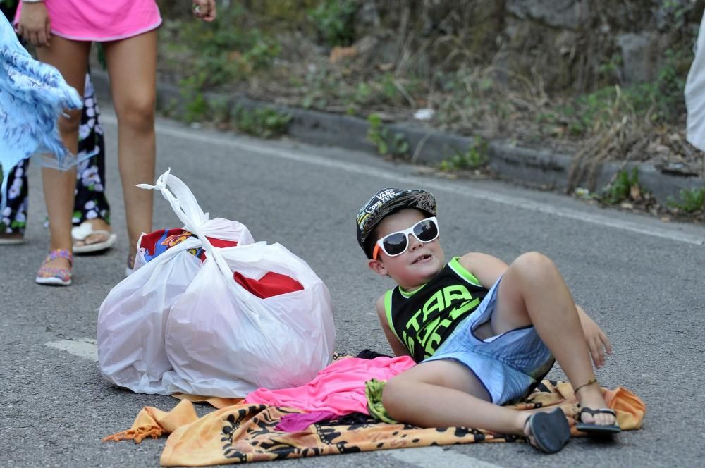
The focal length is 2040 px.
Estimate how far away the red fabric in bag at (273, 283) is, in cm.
569.5
